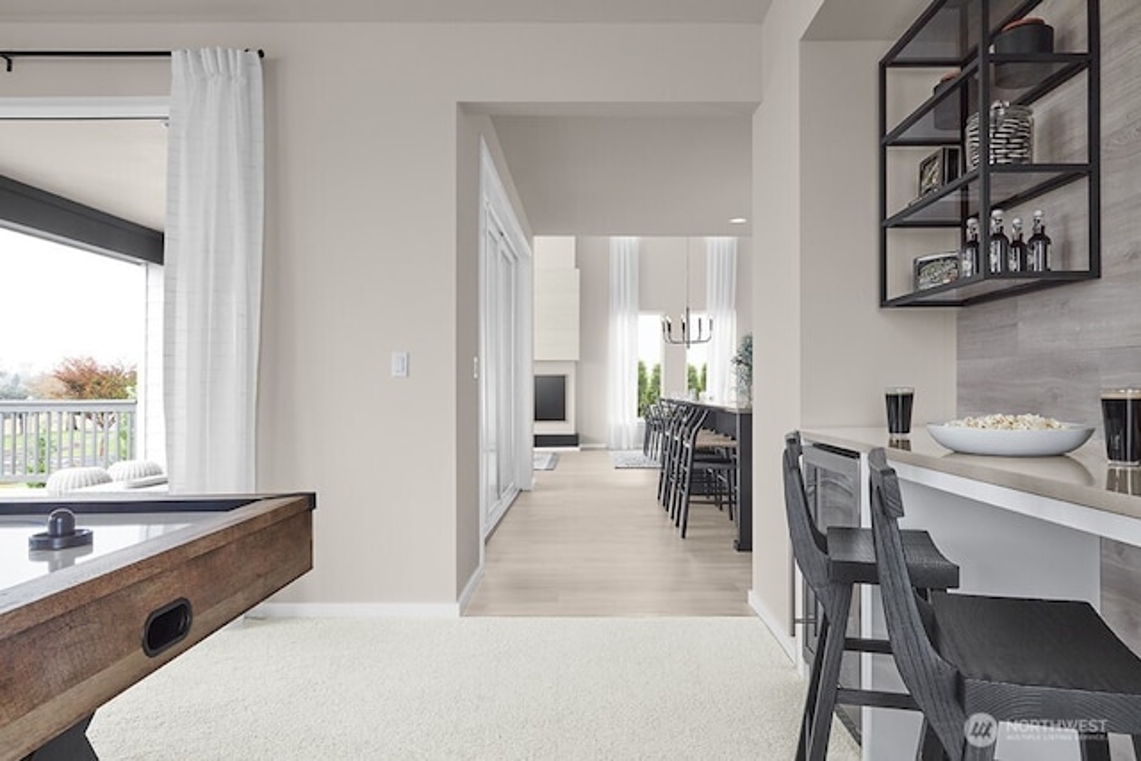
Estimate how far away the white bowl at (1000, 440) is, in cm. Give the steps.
Edge pixels: (929, 435), (1092, 435)
Physical size ≈ 32.4 cm
Size in pixels = 1092 - 929 = 163 px
Focal length ≈ 770 px
Depth = focal length · physical size / size in pixels = 770 · 32.4 / 163 = 153.1 cm
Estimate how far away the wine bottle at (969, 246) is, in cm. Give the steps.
Edge pixels: (970, 216), (969, 277)
Physical size ≈ 18.2 cm
Size in pixels = √((970 - 969)² + (277 - 216)²) = 61 px
Depth = focal length · physical size / size in pixels = 770 · 18.2 / 61 = 229.7 cm
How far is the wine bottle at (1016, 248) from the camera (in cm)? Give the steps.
Edge pixels: (1017, 217), (1017, 272)
Physical size ≈ 15.2 cm
Size in pixels = 272 - 217 = 55 px
Depth = focal length · physical size / size in pixels = 770 · 15.2 / 55 = 212.8 cm
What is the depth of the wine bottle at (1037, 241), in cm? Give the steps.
Edge pixels: (1040, 210), (1038, 272)
Physical size ≈ 16.9 cm
Size in pixels = √((1040 - 1038)² + (272 - 210)²) = 62 px
Depth = focal length · physical size / size in pixels = 770 · 16.9 / 62 = 209.9 cm
